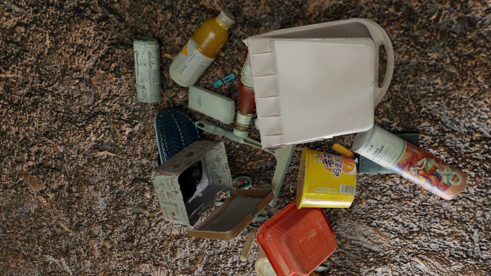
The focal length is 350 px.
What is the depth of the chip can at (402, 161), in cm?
70.9
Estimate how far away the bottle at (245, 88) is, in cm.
76.4
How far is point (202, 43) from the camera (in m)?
0.73
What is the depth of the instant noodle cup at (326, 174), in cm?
77.0
